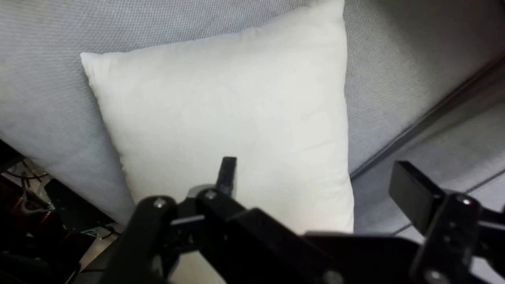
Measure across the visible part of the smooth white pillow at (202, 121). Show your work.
Actual size ~ 24.3 cm
Edge pixels: (105, 126), (347, 115)
Size in pixels = sqrt((347 - 105)**2 + (126 - 115)**2) = 242 px
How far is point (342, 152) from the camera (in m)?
0.29
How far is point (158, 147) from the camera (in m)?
0.27
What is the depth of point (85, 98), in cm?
38.5
